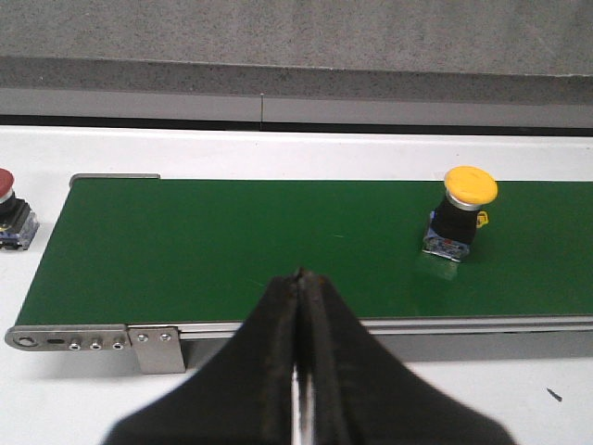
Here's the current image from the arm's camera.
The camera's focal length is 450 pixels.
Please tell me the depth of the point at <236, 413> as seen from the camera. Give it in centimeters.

6.2 centimeters

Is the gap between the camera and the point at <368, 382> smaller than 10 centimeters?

yep

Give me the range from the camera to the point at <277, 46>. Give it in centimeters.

55.3 centimeters

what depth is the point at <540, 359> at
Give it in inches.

15.5 inches

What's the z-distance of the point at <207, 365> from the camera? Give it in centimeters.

7.6 centimeters

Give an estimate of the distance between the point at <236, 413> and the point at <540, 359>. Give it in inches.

16.1 inches

